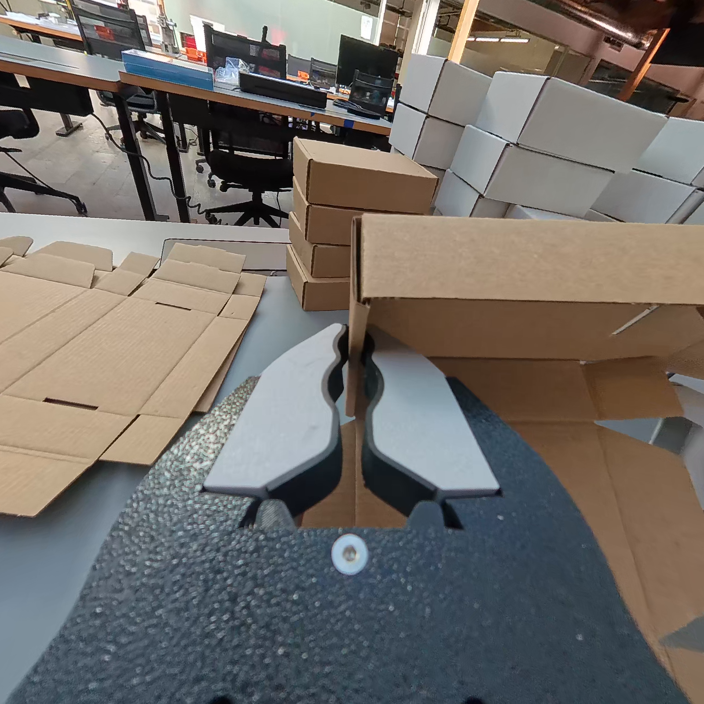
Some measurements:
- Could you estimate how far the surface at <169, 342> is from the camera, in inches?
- Maybe 11.9 in.
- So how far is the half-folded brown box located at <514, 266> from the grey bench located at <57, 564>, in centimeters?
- It's about 27.8 cm.
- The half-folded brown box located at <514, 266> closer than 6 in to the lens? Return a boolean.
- True
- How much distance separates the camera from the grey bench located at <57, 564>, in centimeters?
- The depth is 17.0 cm.
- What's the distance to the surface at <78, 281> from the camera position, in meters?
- It's 0.338 m away.
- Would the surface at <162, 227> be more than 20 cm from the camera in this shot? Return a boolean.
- True
